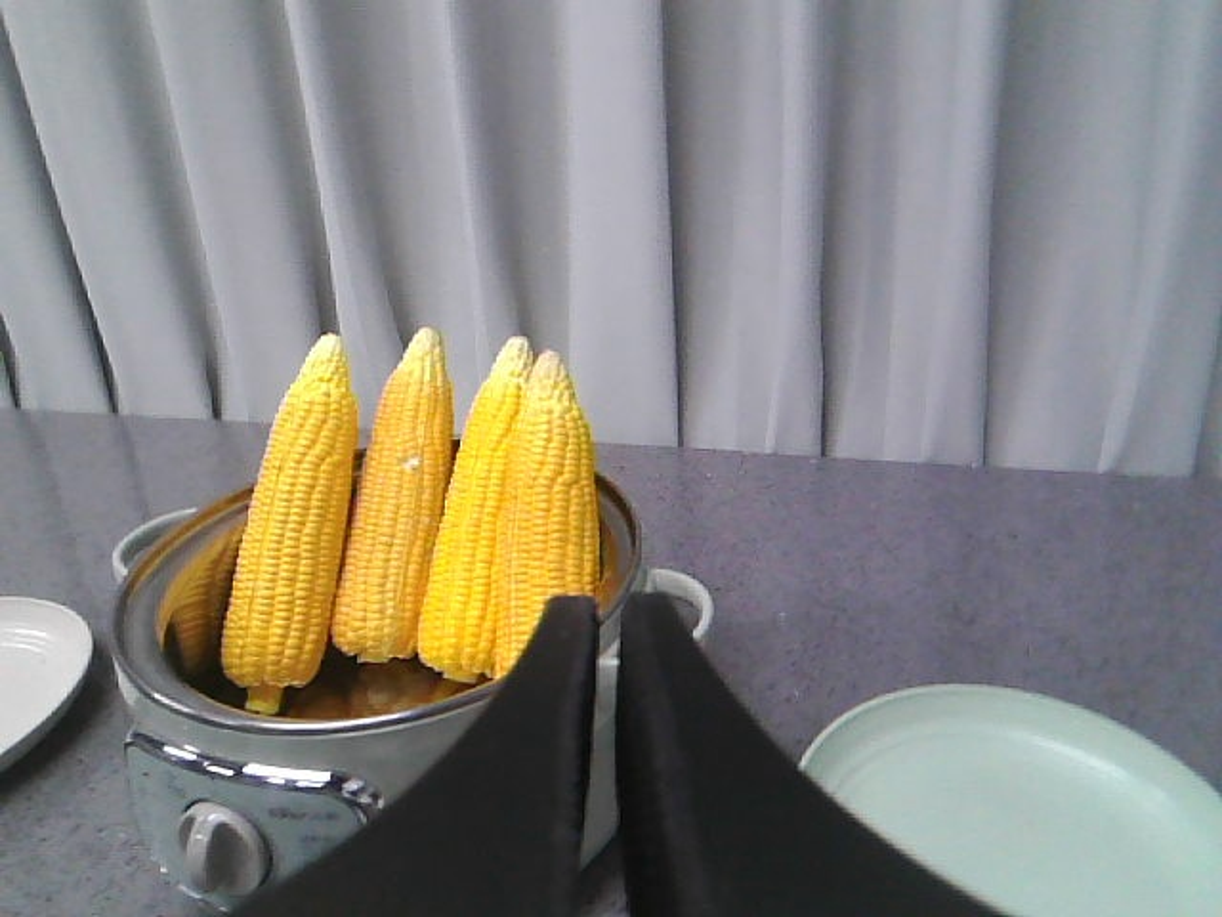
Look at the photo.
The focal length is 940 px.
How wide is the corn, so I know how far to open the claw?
4.5 cm.

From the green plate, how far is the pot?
36.4 cm.

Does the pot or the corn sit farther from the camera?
The corn.

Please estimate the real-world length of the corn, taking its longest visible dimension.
18.2 cm.

